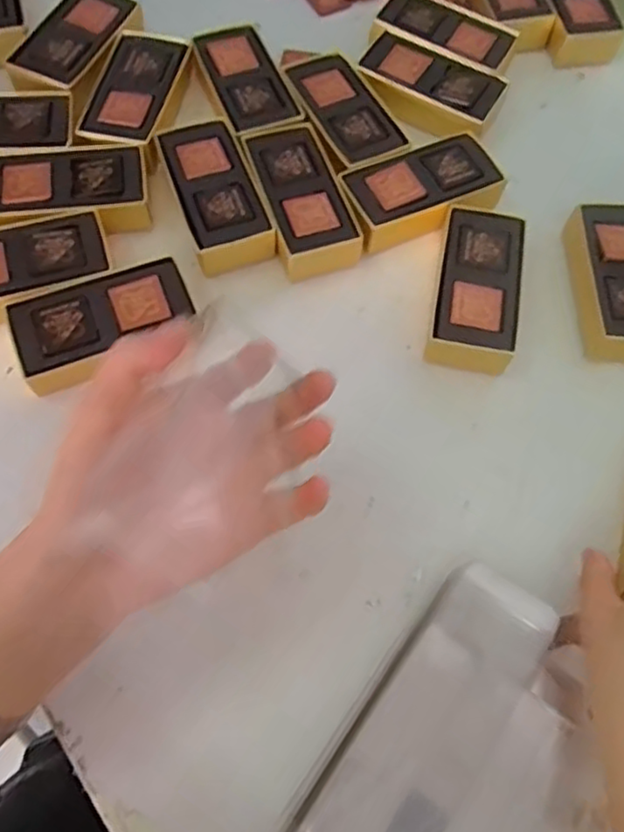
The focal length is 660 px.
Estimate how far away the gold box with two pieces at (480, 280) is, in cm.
46.3
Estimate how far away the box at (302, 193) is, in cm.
48.4
